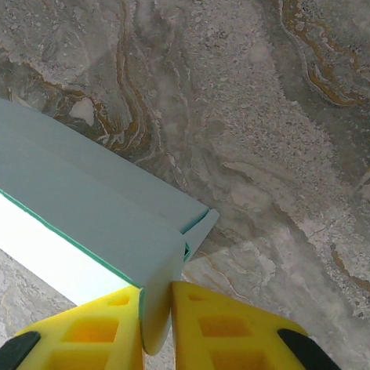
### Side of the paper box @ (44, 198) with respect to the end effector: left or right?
Confirmed: left.

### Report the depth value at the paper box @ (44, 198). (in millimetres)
95 mm or so.

